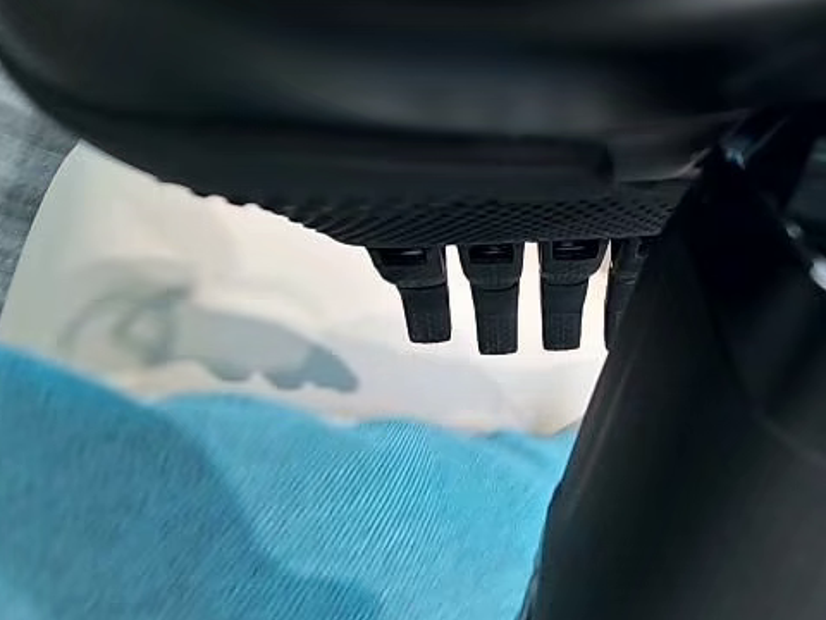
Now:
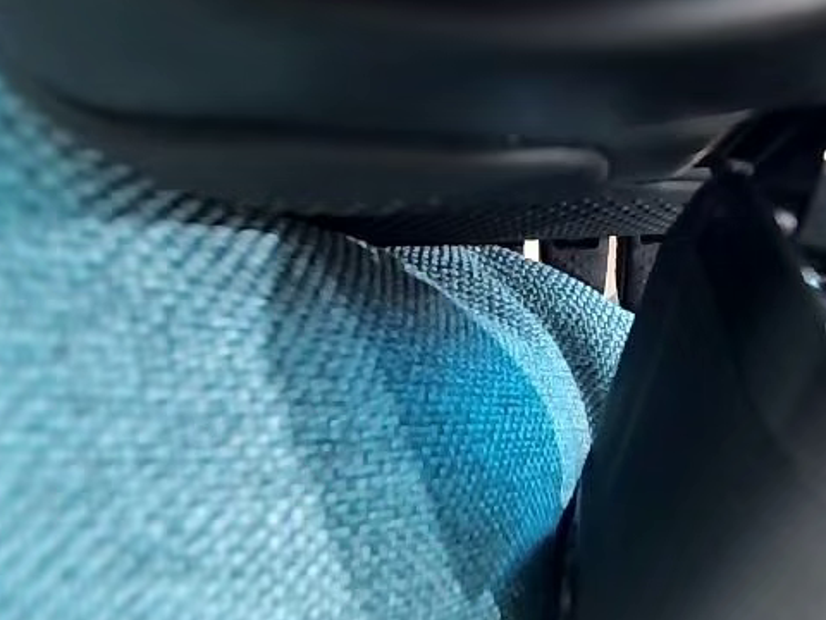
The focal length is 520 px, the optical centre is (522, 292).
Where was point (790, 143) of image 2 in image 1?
on the gripper
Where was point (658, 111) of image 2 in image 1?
on the gripper
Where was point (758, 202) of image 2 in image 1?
on the gripper
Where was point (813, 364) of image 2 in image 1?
on the gripper
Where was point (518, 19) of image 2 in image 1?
on the gripper
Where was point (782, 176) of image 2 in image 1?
on the gripper
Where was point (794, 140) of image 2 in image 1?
on the gripper
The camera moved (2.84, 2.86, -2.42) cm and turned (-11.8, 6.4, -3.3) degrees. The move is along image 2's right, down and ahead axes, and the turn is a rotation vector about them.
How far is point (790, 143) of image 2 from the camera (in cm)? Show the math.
Same point in image 1: it moves with the camera, so can't triangulate
Depth by eye ≈ 6.6 cm
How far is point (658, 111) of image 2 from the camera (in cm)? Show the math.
Same point in image 1: it moves with the camera, so can't triangulate
Depth by eye ≈ 6.2 cm
